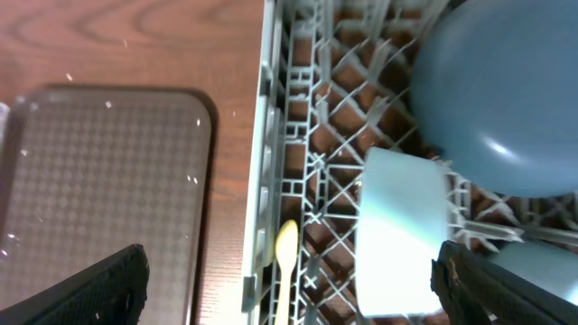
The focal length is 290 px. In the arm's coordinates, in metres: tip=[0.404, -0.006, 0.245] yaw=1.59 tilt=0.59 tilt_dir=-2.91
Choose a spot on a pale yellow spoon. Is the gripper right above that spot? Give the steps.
Pale yellow spoon: pixel (287, 236)
Where the gripper would land: (316, 223)
Offset right in the picture ~ -0.028 m
Offset up in the picture ~ -0.010 m
Picture right, in the arm's axes = (cos(yaw), sin(yaw)) = (cos(1.59), sin(1.59)) = (-0.019, 1.000)
Picture up, in the arm's axes = (-sin(yaw), cos(yaw)) = (-1.000, -0.019)
Move = offset right * picture right + offset up * picture up = -0.028 * (-0.019, 1.000) + (-0.010) * (-1.000, -0.019) = (0.011, -0.028) m
Goal = tip + move = (0.404, -0.006) + (0.011, -0.028) = (0.415, -0.034) m
Length of the move = sqrt(0.011**2 + (-0.028)**2) = 0.030 m
Lined up (within 0.02 m)? 0.030 >= 0.02, so no
